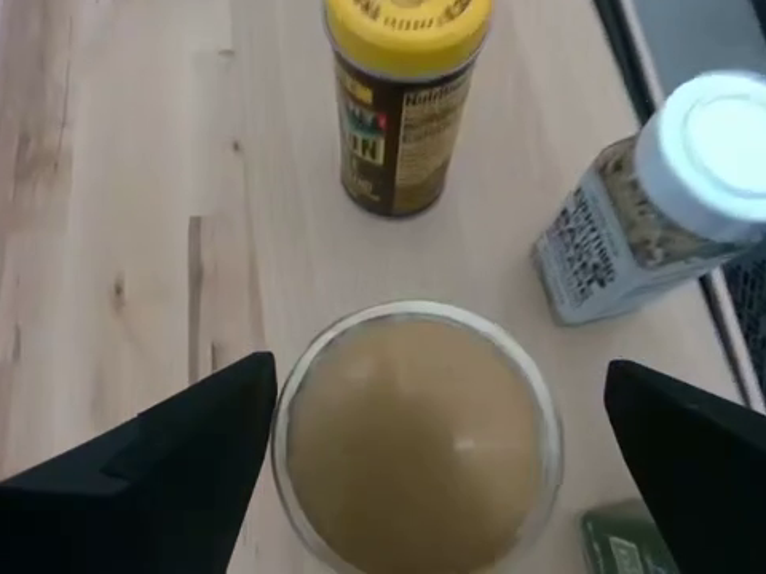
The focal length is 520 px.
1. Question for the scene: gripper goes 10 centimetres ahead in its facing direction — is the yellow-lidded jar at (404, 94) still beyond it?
nope
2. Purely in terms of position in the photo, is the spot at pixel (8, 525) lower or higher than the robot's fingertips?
lower
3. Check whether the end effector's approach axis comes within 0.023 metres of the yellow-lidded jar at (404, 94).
nope
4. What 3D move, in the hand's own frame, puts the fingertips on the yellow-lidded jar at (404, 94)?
0.8 centimetres left, 5.6 centimetres up, 7.0 centimetres forward
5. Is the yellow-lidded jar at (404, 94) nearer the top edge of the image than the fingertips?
yep
